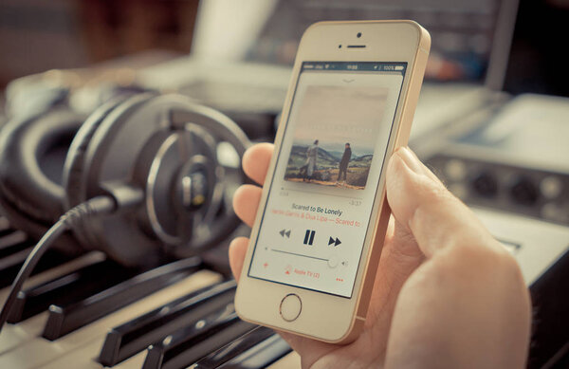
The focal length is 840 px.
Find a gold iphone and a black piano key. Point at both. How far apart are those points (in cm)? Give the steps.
Gold iphone: pixel (332, 177), depth ≈ 36.1 cm
Black piano key: pixel (115, 297), depth ≈ 39.2 cm
Offset across the image ≈ 11.4 cm
Depth offset = 39.2 - 36.1 = 3.1 cm
Distance = √(offset across the image² + depth offset²) = √(11.4² + 3.1²) = 11.8 cm
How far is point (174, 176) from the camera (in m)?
0.397
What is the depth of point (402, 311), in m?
0.314
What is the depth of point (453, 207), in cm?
32.1
